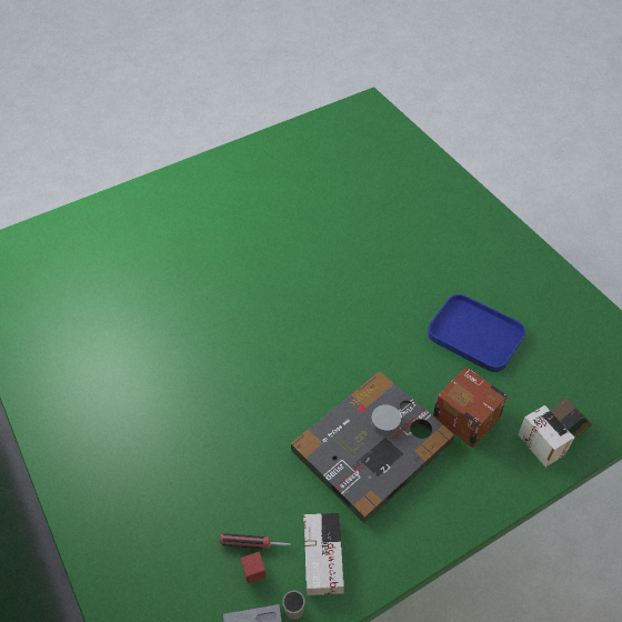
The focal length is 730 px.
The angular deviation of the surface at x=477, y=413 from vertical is 90°.
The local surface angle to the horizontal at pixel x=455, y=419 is 90°.
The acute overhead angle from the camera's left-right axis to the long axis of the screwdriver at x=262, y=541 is 5°.
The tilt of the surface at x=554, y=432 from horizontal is 0°.
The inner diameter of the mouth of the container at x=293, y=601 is 1 in.
